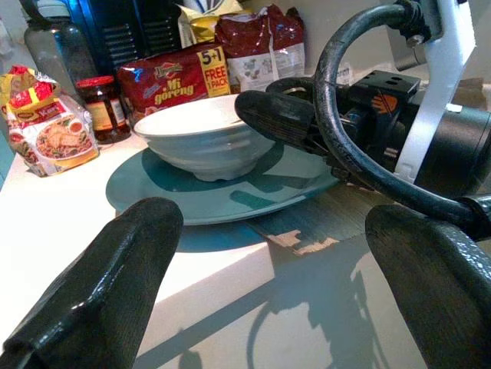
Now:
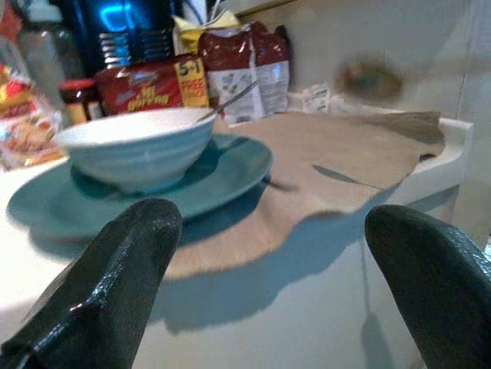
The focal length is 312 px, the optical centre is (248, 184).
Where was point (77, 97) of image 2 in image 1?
[98, 95]
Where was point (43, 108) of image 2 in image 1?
[71, 109]
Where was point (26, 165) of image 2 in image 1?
[64, 169]
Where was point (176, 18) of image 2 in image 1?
[181, 7]
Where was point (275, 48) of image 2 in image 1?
[291, 30]
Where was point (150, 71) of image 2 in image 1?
[174, 62]
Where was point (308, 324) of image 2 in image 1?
[378, 289]
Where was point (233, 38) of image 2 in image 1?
[252, 23]
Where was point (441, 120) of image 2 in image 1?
[484, 86]
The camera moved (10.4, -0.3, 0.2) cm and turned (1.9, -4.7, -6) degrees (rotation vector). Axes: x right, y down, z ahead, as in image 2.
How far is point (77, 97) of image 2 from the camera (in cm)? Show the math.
Match in image 1: (98, 95)
Lens distortion: small
With the camera's turn undone = (98, 95) rotated by (-1.9, 4.7, 6) degrees = (139, 96)
Shift in x = 139 - 77 = 62 px
Pixels from centre = 139 - 248 = -109 px
Depth = (focal length * move right - pixels from centre * move ahead) / shift = (312 * 10.4 - (-109) * 0.2) / 62 = (3244.8 - (-21.8)) / 62 = 3266.6 / 62 = 52.7 cm
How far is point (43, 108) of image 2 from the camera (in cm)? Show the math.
Match in image 1: (71, 109)
Lens distortion: small
With the camera's turn undone = (71, 109) rotated by (-1.9, 4.7, 6) degrees = (112, 107)
Shift in x = 112 - 43 = 69 px
Pixels from centre = 112 - 248 = -136 px
Depth = (focal length * move right - pixels from centre * move ahead) / shift = (312 * 10.4 - (-136) * 0.2) / 69 = (3244.8 - (-27.2)) / 69 = 3272 / 69 = 47.4 cm
